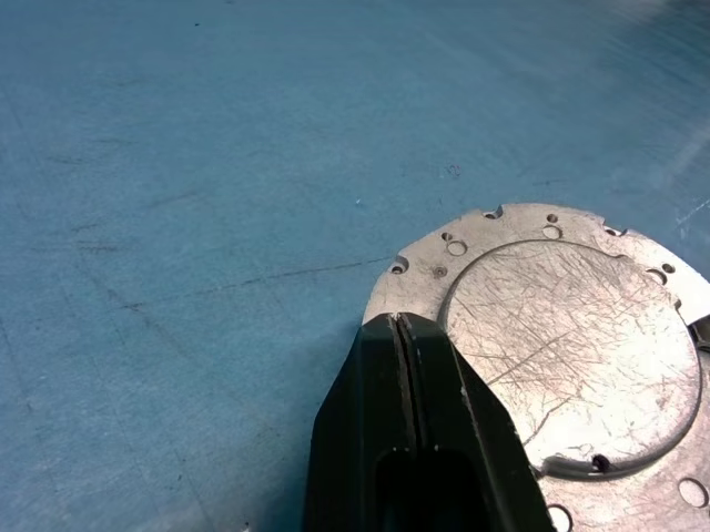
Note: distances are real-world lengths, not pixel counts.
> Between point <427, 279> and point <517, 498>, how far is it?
0.065 m
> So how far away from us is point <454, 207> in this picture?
0.206 m
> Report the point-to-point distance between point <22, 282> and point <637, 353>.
0.172 m
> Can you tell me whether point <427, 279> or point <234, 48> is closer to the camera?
point <427, 279>
